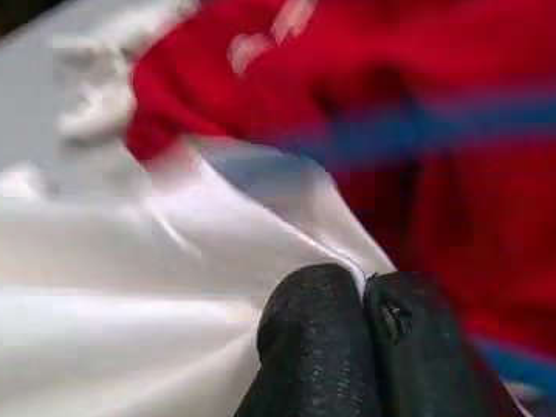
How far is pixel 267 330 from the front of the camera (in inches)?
3.19

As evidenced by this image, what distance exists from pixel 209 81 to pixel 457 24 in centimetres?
13.0

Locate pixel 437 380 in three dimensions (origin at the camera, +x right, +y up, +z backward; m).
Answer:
(0.016, -0.018, -0.063)

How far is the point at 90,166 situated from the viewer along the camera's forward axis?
40.0 cm

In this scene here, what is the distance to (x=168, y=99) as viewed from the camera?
0.995 ft

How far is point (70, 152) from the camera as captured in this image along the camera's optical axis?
0.420m

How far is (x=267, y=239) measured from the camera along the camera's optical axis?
10.6 cm

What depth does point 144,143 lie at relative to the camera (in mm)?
320

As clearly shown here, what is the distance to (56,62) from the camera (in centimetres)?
53.2

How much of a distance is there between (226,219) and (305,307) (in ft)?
0.141

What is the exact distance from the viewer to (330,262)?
101mm

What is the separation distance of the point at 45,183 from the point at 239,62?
0.188 meters

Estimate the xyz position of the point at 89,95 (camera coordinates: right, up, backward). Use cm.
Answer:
(-13.7, 8.2, -46.9)
